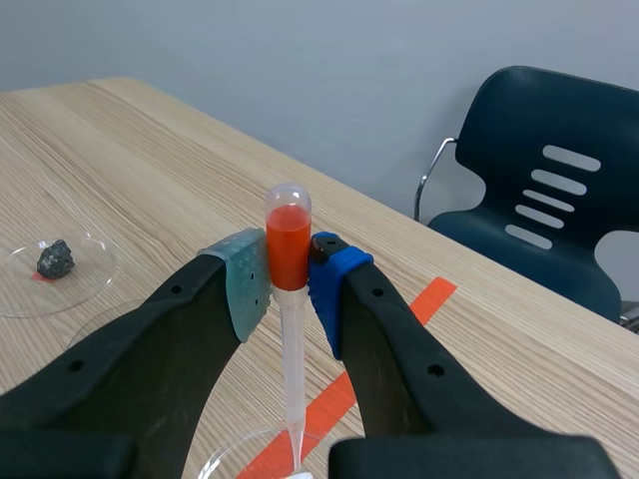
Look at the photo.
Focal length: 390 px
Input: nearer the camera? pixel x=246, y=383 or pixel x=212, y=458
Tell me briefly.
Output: Between pixel x=246, y=383 and pixel x=212, y=458, the one more in the foreground is pixel x=212, y=458.
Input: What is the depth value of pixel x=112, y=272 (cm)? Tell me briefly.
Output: From where the picture was taken, pixel x=112, y=272 is about 31.5 cm away.
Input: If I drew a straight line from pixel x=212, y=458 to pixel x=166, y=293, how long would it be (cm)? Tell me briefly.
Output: From pixel x=212, y=458 to pixel x=166, y=293 it is 17.5 cm.
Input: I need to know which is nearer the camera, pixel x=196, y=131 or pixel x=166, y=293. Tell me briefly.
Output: Comparing pixel x=196, y=131 with pixel x=166, y=293, the nearer to the camera is pixel x=166, y=293.
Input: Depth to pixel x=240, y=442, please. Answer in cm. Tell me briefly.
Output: The distance from the camera to pixel x=240, y=442 is 22.0 cm.
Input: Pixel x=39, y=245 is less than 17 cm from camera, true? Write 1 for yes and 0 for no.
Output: 0
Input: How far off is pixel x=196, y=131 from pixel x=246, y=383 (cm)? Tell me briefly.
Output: Between pixel x=246, y=383 and pixel x=196, y=131, the distance is 40.7 cm.
